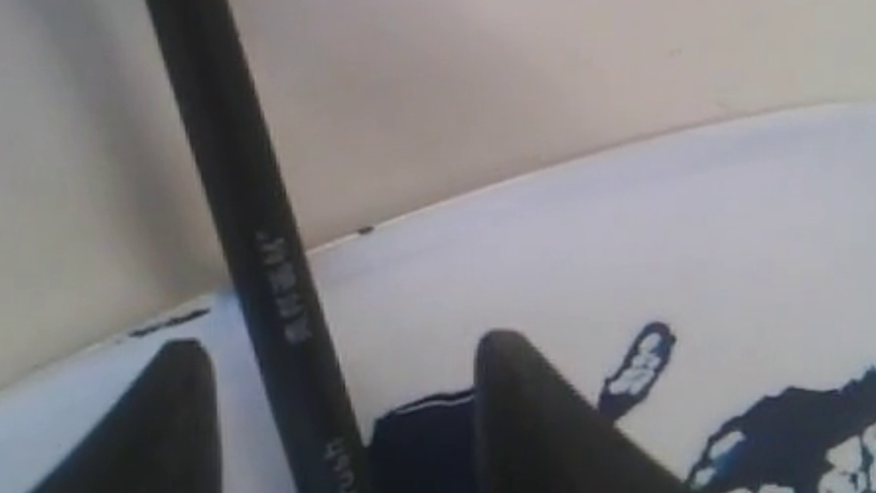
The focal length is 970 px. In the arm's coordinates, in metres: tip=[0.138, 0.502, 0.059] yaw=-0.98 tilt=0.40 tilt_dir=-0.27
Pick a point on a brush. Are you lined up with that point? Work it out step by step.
Brush: pixel (212, 97)
Where the gripper would land: (298, 380)
Error right in the picture: about -0.013 m
Error up in the picture: about 0.039 m
Picture right, in the arm's axes = (cos(yaw), sin(yaw)) = (cos(-0.98), sin(-0.98)) = (0.557, -0.830)
Picture up, in the arm's axes = (-sin(yaw), cos(yaw)) = (0.830, 0.557)
Move = error right * picture right + error up * picture up = -0.013 * (0.557, -0.830) + 0.039 * (0.830, 0.557) = (0.025, 0.033) m
Goal = tip + move = (0.138, 0.502) + (0.025, 0.033) = (0.163, 0.535) m
Distance to move = sqrt(0.025^2 + 0.033^2) = 0.041 m
Lined up (within 0.02 m)? 0.041 >= 0.02, so no
